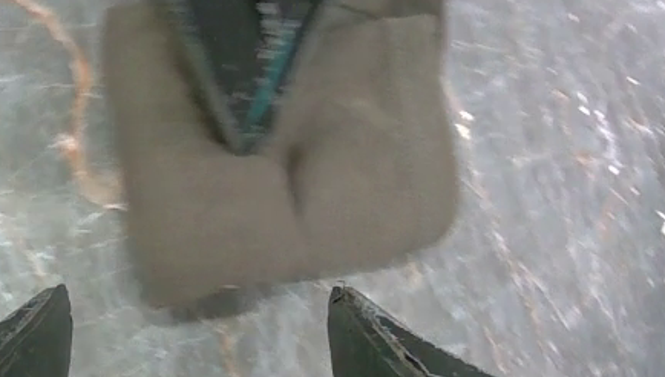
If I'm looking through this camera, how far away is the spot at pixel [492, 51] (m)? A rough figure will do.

0.31 m

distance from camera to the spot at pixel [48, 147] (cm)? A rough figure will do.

19 cm

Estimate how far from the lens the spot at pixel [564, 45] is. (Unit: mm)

343 mm

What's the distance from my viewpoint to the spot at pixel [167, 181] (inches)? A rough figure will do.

8 in

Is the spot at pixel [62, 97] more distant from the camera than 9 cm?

yep

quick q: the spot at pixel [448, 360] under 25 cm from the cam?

yep

